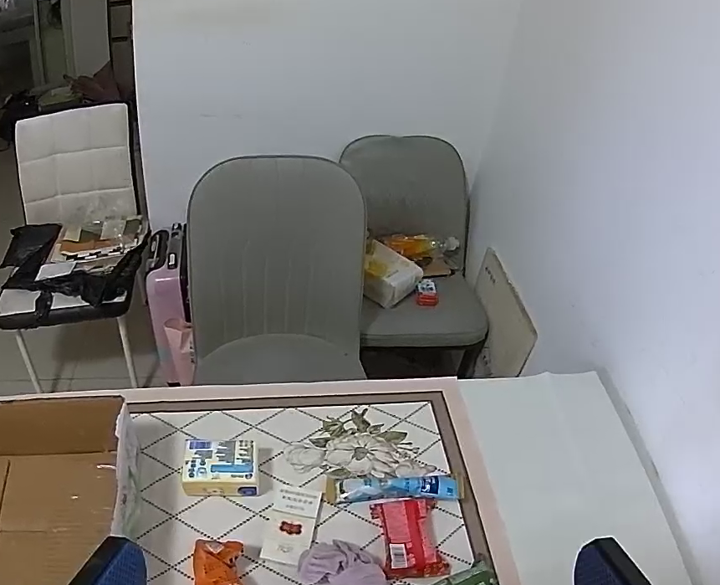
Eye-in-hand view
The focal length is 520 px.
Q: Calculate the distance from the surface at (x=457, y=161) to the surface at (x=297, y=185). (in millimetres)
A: Close to 592 millimetres.
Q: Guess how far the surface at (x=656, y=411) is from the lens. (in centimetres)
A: It's roughly 71.1 centimetres from the lens.
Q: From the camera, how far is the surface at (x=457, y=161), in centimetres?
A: About 145.5 centimetres.
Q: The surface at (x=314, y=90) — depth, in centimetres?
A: Its depth is about 133.2 centimetres.
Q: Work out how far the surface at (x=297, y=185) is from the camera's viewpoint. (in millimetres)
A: I'd estimate 1057 millimetres.
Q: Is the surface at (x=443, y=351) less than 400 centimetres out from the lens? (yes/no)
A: yes
